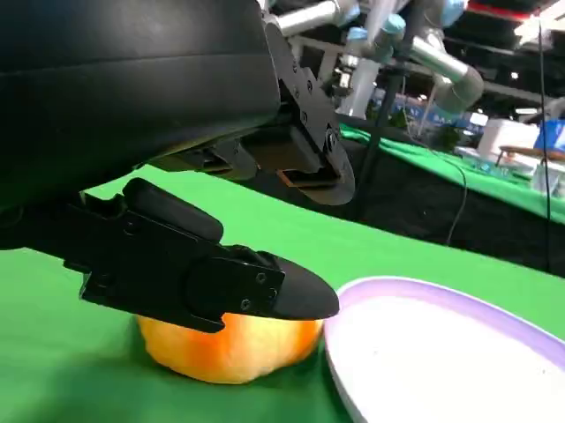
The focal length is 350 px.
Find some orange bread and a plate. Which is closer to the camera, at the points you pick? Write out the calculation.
Orange bread: at (231, 345), depth ≈ 15.1 cm
Plate: at (458, 304), depth ≈ 27.4 cm
Comparison: 15.1 < 27.4
Closer: orange bread
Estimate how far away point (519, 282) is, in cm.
41.3
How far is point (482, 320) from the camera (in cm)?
26.7
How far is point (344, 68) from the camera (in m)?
1.410
